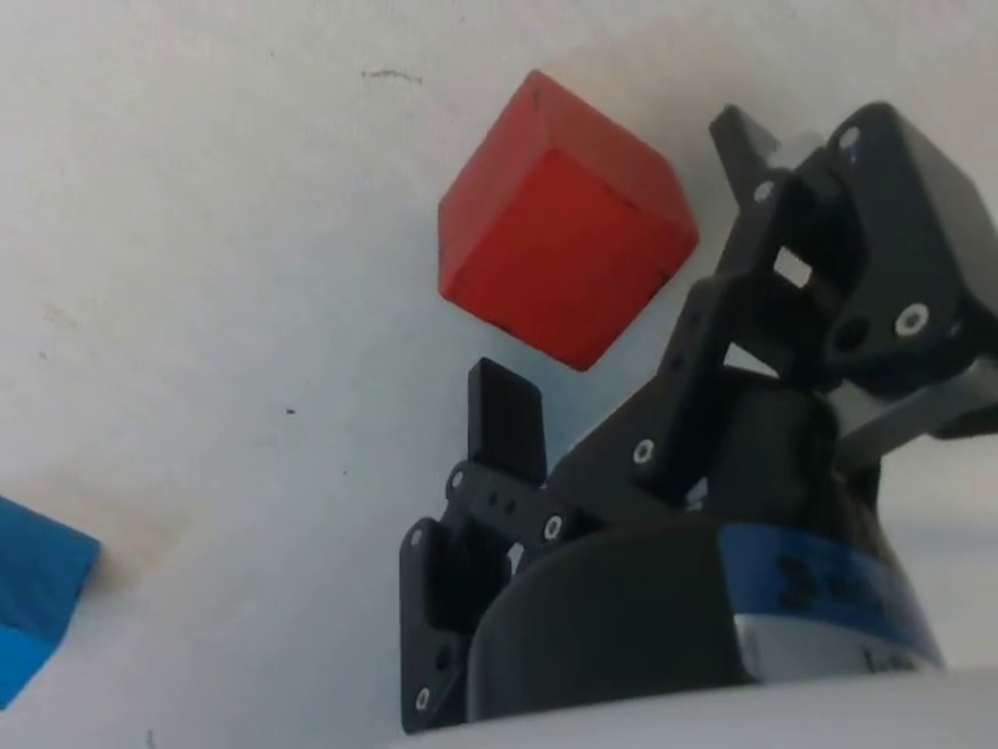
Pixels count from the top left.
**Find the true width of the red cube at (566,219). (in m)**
0.064 m

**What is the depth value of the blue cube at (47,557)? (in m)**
0.342 m

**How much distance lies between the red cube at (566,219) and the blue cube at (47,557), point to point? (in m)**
0.234 m

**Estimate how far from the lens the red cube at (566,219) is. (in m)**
0.228 m

